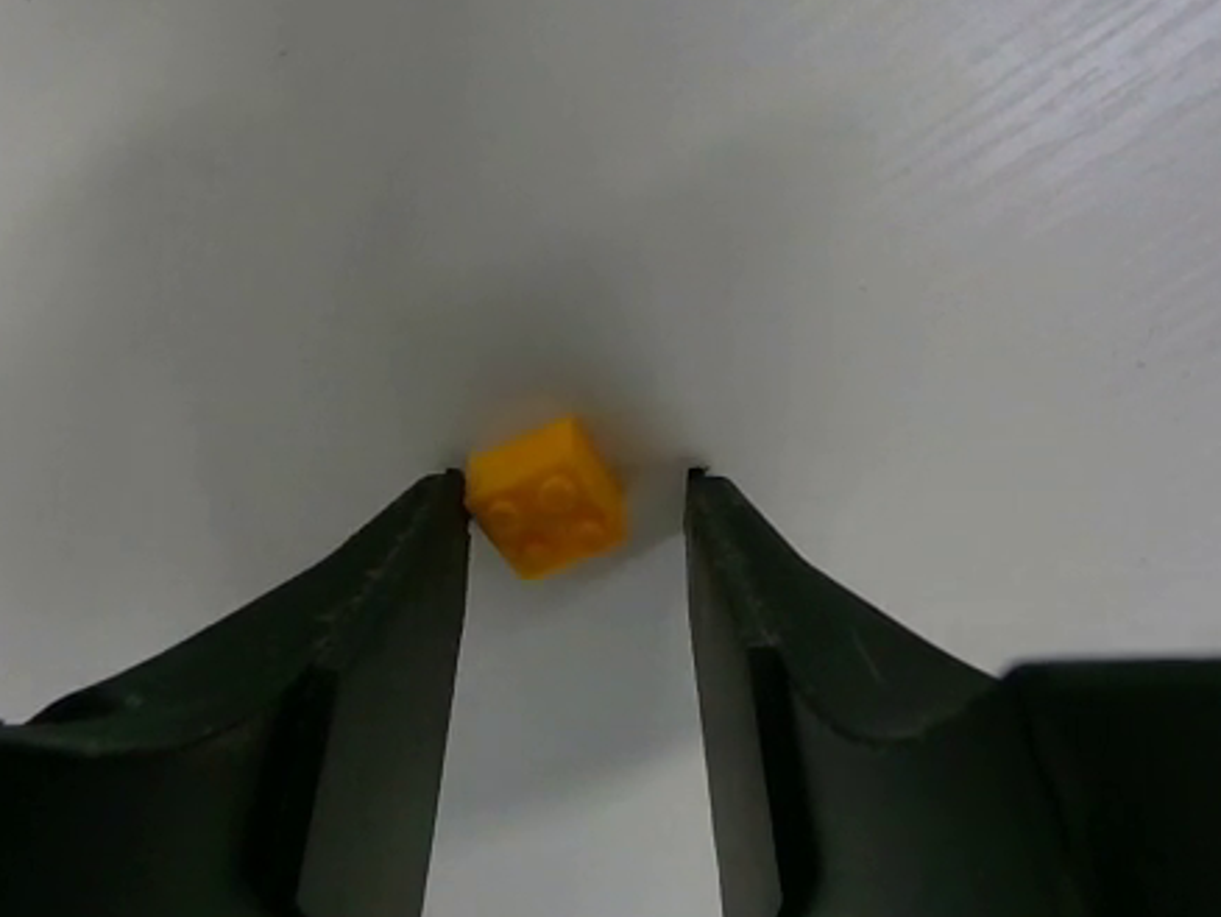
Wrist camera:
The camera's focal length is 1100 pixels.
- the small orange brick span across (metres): 0.018
